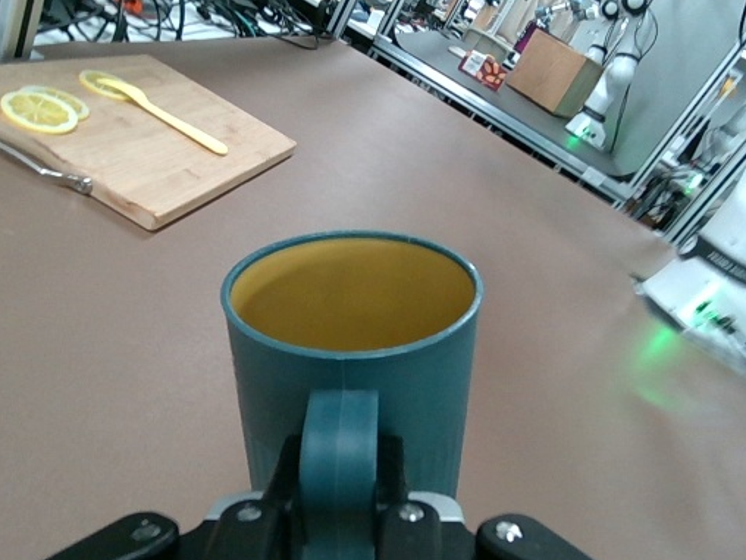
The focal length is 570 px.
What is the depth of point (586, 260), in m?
1.090
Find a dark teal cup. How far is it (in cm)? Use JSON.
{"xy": [351, 324], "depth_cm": 21.1}
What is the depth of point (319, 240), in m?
0.200
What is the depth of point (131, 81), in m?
0.661
